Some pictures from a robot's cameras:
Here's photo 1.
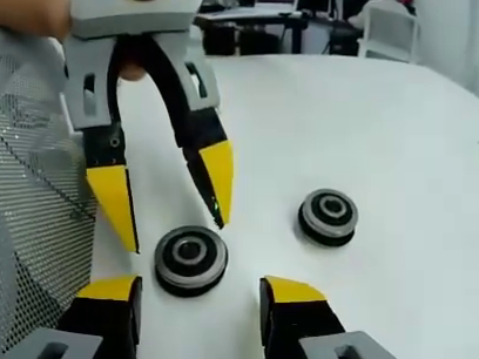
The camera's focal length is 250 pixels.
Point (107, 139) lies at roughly 11.2 cm from the camera.
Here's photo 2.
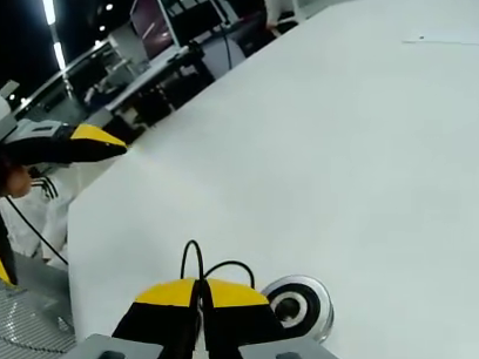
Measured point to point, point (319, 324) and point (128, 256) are 19.5 cm apart.
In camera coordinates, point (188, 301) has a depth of 8.1 cm.
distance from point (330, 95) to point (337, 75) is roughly 5.9 cm
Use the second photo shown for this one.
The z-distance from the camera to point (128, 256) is 22.5 cm.
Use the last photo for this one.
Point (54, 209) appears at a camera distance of 64.7 cm.
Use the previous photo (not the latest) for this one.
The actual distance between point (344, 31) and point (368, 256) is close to 201.6 cm.
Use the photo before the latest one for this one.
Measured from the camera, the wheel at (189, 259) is 13.0 cm away.
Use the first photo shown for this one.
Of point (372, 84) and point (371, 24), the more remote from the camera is point (371, 24).
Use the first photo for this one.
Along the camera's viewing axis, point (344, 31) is 158.8 cm out.
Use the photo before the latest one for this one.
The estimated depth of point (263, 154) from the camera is 24.2 cm.
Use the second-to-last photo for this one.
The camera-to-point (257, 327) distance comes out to 12.0 cm.
